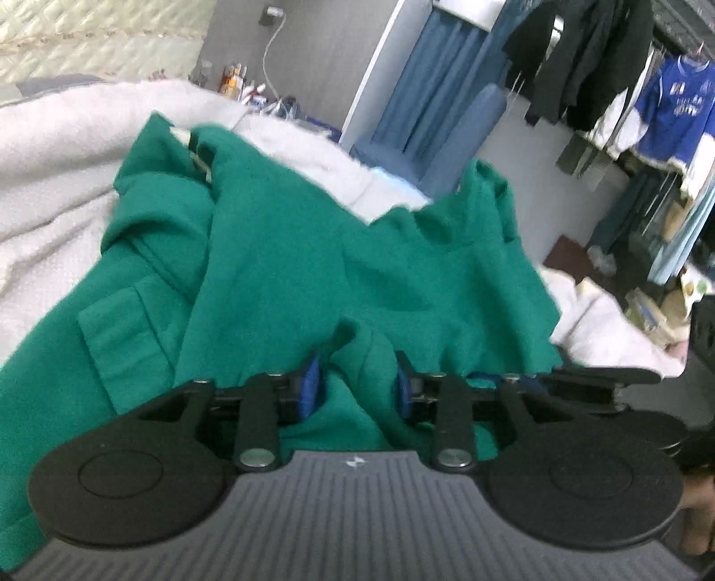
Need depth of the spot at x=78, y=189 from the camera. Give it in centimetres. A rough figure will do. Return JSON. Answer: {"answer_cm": 23}
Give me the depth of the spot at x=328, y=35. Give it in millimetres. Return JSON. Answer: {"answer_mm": 992}
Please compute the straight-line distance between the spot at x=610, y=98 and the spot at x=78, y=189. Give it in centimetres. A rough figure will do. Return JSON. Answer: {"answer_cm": 146}
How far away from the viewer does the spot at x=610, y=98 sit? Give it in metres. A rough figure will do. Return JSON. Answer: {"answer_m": 0.82}
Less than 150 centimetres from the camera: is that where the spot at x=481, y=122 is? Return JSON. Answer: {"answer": true}
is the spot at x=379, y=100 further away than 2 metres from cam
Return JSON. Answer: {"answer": false}
